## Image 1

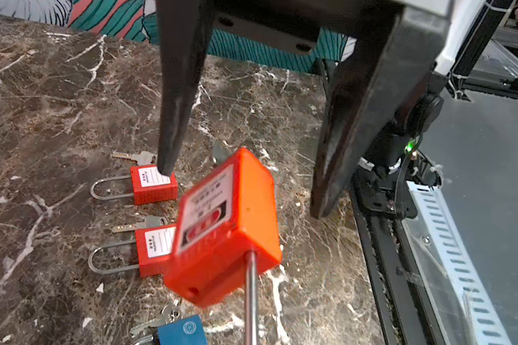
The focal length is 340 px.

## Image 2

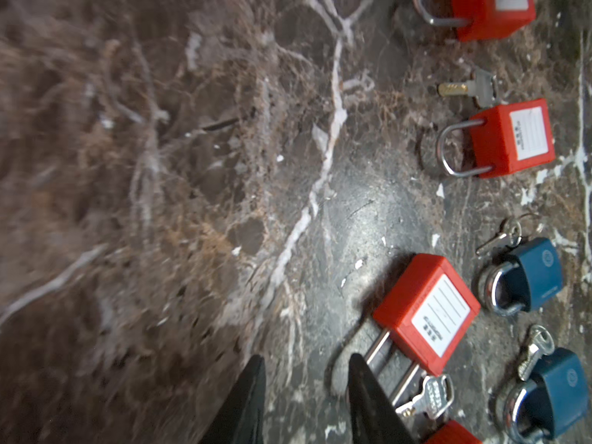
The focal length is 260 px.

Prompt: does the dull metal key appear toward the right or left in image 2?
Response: right

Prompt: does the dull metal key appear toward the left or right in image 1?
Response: left

